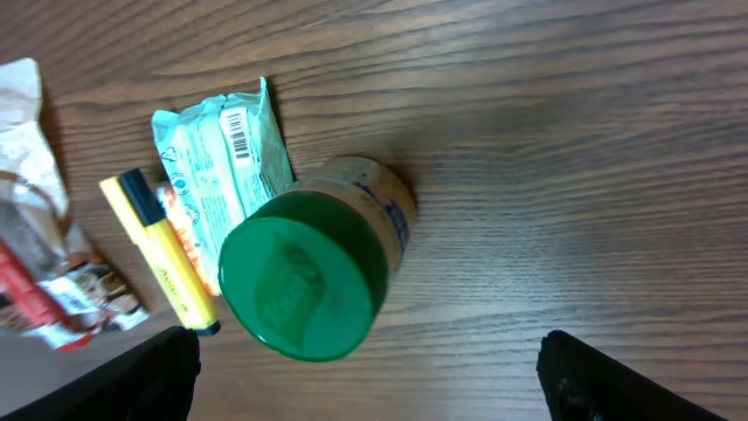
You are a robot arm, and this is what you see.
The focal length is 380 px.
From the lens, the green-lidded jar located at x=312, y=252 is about 134 mm away.
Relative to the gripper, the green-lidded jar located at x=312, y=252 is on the left.
